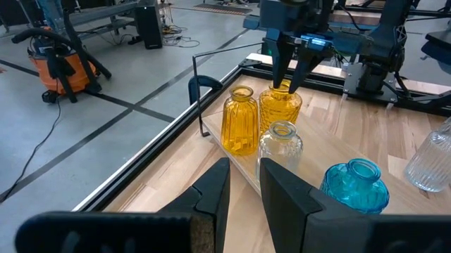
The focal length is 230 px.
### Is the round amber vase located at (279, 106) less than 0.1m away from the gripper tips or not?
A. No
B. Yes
A.

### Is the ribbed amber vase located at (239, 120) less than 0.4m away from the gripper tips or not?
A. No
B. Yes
B.

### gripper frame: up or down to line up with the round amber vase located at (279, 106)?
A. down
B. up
A.

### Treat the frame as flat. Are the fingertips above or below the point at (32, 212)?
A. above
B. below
A.

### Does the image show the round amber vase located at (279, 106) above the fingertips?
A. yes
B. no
A.

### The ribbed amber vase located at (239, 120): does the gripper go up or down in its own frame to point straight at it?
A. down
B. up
A.

